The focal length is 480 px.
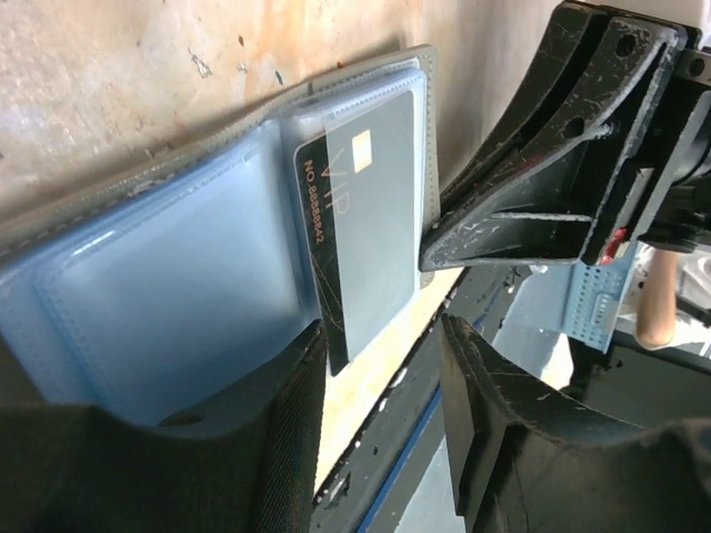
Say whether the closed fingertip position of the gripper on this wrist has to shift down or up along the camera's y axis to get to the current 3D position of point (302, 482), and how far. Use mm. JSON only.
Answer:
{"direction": "down", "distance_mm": 25}

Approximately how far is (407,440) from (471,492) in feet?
0.691

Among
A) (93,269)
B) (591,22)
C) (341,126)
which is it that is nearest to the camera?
(93,269)

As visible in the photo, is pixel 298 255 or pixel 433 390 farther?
pixel 433 390

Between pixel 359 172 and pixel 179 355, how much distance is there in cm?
7.0

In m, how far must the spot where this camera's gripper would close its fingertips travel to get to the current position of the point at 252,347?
0.043

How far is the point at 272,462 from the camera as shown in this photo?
0.070 meters

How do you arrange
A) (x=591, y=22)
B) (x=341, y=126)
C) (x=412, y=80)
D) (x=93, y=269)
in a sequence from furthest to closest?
(x=591, y=22), (x=412, y=80), (x=341, y=126), (x=93, y=269)

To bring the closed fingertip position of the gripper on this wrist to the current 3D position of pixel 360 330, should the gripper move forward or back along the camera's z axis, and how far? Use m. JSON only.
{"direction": "forward", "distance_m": 0.023}

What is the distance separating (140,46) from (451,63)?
146 millimetres

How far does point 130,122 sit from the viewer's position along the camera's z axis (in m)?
0.095

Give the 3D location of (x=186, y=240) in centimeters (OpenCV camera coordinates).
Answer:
(-3.5, -0.5, 10.1)

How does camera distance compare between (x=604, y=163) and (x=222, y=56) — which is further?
(x=604, y=163)

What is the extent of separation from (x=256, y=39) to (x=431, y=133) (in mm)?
78

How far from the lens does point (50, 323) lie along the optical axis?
0.272 ft

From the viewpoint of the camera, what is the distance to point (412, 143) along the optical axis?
162 mm

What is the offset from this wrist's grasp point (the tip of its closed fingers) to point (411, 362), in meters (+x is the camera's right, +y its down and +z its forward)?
(0.020, 0.034, 0.116)

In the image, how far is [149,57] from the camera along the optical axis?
0.310ft

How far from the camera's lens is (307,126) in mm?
118

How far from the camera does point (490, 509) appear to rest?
0.248 ft

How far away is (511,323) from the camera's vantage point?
0.456m

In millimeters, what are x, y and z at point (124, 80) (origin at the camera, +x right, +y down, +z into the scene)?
(-43, -35, 92)

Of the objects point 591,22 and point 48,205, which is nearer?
point 48,205

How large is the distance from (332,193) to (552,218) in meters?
0.117

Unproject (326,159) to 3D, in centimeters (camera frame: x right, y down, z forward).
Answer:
(-0.7, -2.8, 12.7)

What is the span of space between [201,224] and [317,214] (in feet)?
0.118

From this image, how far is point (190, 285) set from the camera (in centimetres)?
10.5
